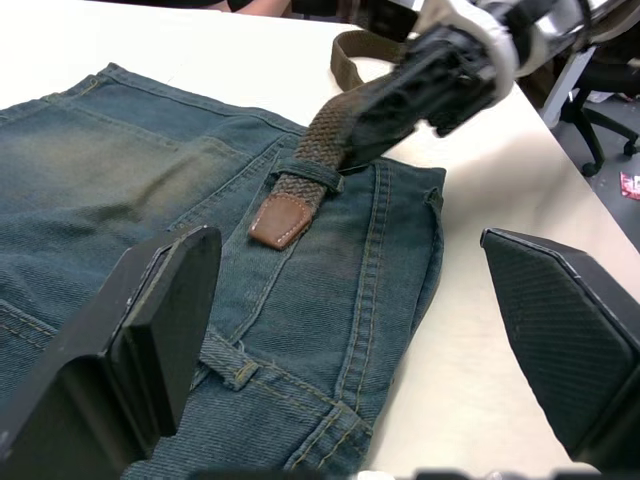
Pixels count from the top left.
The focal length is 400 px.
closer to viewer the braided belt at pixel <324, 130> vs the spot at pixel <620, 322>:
The spot at pixel <620, 322>.
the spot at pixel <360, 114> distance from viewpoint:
9.1 inches.
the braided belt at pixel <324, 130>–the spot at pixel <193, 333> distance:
8.9 inches.
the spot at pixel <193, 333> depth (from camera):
3.0 inches.
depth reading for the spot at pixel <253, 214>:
10.9 inches.
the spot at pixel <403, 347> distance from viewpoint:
8.1 inches.
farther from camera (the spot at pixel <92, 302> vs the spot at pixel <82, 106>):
The spot at pixel <82, 106>.
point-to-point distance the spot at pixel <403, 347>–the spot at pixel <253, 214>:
5.4 inches.
